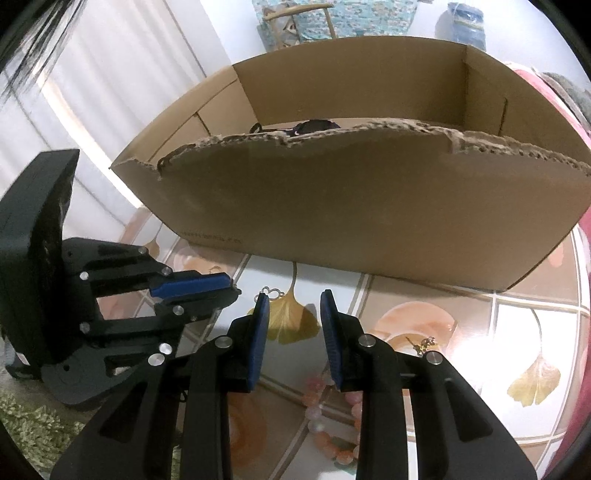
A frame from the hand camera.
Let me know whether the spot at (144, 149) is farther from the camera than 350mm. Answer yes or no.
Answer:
No.
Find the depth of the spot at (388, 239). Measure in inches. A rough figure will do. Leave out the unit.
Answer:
4
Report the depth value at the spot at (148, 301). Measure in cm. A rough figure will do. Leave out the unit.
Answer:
19
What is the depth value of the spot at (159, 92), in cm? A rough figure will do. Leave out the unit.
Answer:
98
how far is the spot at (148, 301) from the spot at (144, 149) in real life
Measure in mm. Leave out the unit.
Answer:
148
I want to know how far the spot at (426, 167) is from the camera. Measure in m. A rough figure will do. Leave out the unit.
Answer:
0.06
